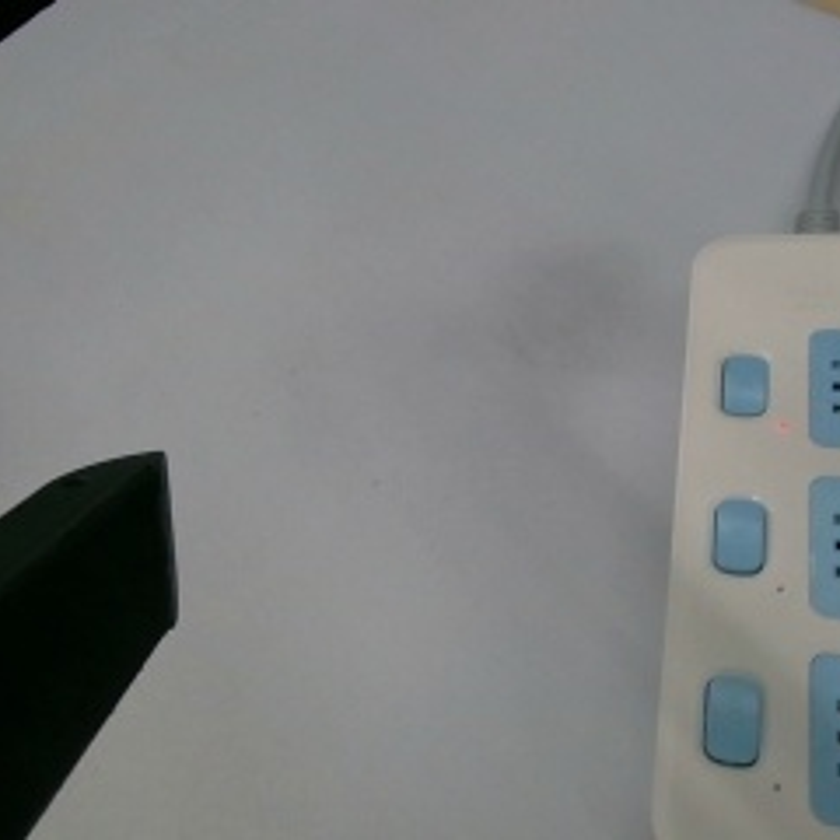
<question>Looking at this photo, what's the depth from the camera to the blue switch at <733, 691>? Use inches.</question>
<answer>6.5 in</answer>
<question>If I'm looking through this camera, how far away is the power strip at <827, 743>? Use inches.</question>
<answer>6.1 in</answer>
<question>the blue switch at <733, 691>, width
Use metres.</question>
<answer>0.012 m</answer>
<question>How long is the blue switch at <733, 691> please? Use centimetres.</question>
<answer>1.8 cm</answer>
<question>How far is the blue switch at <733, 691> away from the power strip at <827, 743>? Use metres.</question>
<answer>0.020 m</answer>
